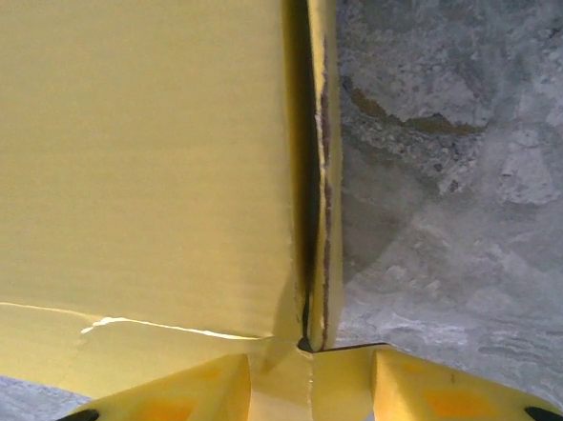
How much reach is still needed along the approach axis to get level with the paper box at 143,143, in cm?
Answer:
approximately 3.3 cm
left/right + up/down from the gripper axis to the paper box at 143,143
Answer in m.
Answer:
0.046 m left, 0.050 m up
